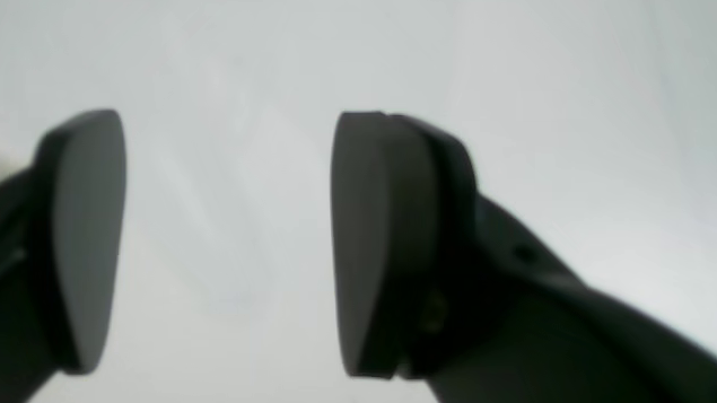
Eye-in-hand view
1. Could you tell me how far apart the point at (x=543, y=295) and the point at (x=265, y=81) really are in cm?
I'd say 12.6 centimeters.
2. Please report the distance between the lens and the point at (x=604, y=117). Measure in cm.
It's about 21.6 centimeters away.
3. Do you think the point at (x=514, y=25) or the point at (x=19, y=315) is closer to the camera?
It's the point at (x=19, y=315).
